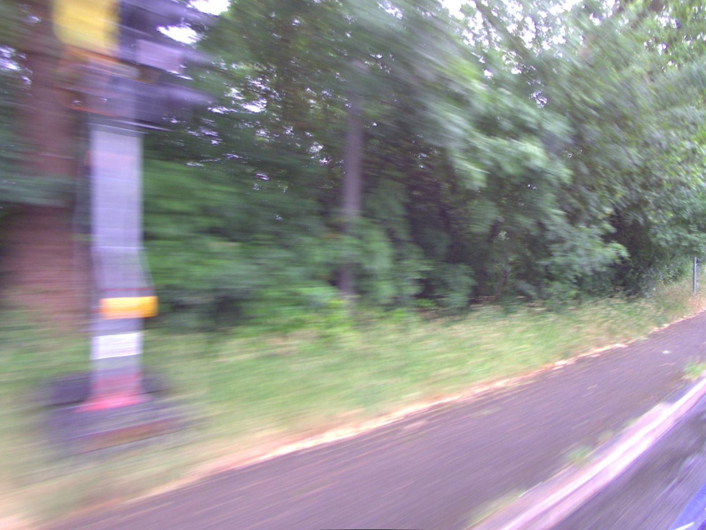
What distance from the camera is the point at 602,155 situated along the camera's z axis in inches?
329

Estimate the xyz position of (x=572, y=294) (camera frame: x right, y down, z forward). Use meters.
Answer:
(4.95, 0.64, 9.69)

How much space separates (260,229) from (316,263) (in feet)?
2.63

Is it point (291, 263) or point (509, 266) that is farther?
point (509, 266)

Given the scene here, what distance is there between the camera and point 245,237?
18.2 ft

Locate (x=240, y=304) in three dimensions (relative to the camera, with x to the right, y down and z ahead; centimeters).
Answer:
(-126, 43, 500)

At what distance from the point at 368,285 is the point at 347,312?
1.63ft

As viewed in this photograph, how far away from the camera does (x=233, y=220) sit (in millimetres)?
5412

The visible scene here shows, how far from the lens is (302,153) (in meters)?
5.63

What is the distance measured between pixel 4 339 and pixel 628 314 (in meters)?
9.65

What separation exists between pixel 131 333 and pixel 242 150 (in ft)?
8.25

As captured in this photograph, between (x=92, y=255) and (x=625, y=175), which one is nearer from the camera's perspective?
(x=92, y=255)

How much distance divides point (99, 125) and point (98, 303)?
1.72m

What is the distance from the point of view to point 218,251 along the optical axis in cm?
489

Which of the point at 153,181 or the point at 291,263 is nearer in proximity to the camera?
the point at 153,181

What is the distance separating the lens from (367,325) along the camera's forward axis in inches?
259

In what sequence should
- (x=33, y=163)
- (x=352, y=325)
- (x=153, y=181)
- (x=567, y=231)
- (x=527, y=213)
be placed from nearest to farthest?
(x=153, y=181), (x=33, y=163), (x=352, y=325), (x=527, y=213), (x=567, y=231)

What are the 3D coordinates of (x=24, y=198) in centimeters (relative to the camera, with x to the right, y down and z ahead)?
(-278, -54, 382)

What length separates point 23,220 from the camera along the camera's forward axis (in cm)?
440

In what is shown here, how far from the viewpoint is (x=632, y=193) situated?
10.0m

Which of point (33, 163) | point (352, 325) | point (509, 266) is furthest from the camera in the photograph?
point (509, 266)

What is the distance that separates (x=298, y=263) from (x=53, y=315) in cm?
256

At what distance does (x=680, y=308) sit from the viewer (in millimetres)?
11290
